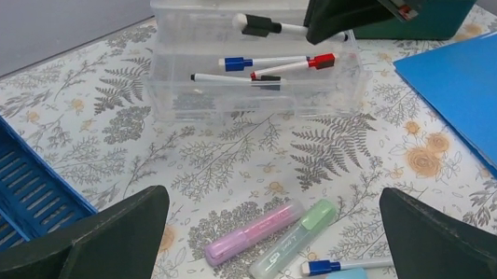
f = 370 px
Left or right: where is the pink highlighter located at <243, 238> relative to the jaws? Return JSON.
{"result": "left"}

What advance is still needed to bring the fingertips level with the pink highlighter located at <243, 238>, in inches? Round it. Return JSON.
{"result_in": 4}

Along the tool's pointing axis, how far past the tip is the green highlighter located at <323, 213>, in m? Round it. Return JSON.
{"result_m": 0.12}

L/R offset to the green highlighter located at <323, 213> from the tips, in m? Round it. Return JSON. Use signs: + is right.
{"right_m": 0.05}

